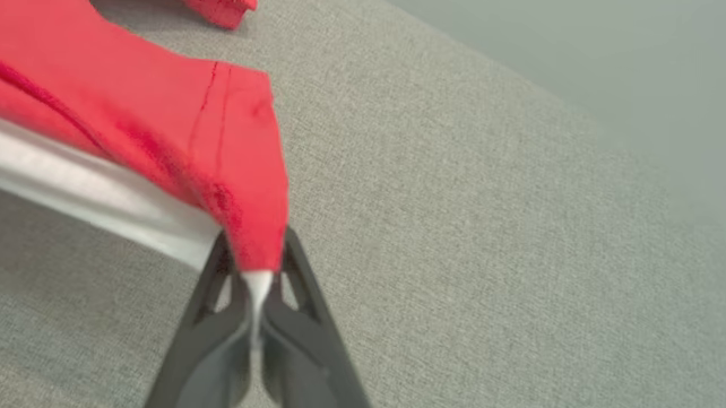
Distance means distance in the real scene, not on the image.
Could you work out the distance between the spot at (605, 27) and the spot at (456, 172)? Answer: 459 mm
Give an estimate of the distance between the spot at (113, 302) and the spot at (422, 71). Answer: 259 mm
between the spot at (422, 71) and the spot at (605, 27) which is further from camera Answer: the spot at (605, 27)
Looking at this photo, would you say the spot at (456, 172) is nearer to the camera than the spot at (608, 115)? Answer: yes
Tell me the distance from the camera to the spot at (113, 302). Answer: 214 mm
